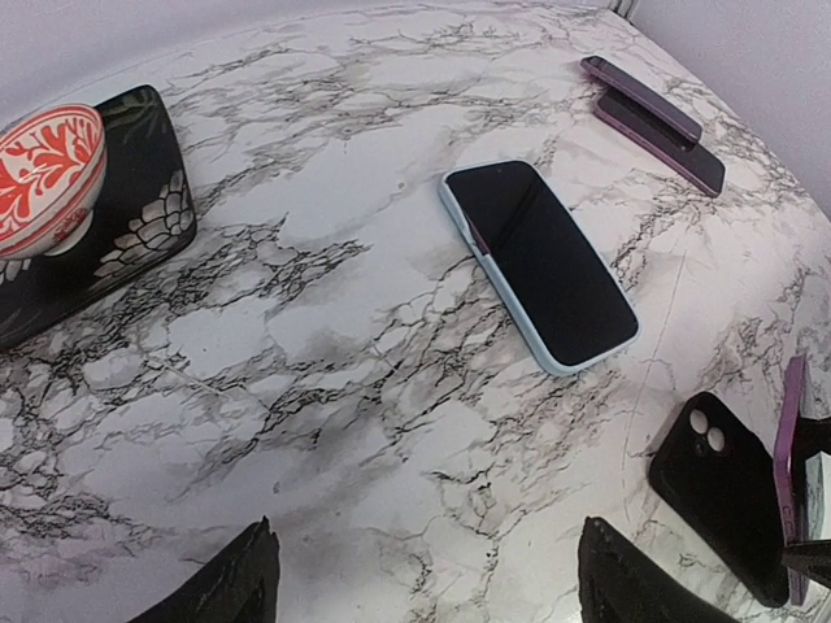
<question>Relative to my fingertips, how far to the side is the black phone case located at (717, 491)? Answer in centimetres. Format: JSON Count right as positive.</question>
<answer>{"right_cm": 17}</answer>
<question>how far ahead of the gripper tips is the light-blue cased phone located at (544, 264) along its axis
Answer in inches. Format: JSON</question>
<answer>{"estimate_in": 7}</answer>
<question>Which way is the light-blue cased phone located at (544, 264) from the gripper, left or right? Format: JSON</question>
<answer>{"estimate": "right"}</answer>
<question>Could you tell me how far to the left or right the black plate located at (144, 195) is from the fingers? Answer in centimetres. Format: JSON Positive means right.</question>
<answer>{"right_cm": -18}</answer>
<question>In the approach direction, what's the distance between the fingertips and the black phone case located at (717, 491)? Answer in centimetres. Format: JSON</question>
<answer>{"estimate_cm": 8}</answer>
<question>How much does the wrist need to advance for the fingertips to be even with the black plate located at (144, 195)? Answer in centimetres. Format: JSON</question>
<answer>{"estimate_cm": 19}</answer>
